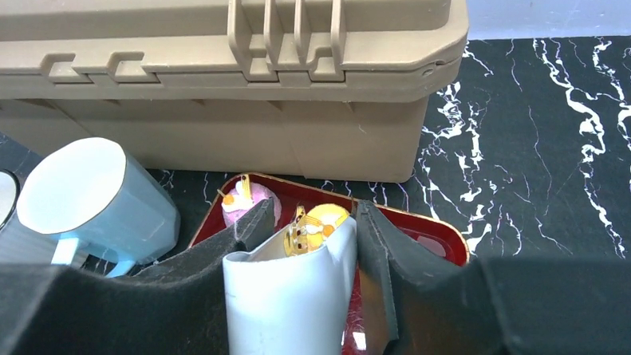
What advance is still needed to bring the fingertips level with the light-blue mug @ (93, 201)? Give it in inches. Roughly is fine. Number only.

2

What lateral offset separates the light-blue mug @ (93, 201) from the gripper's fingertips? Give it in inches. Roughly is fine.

left by 6

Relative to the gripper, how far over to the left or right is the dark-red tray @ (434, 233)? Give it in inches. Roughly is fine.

right by 4

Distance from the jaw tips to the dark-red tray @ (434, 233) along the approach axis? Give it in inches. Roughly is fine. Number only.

3

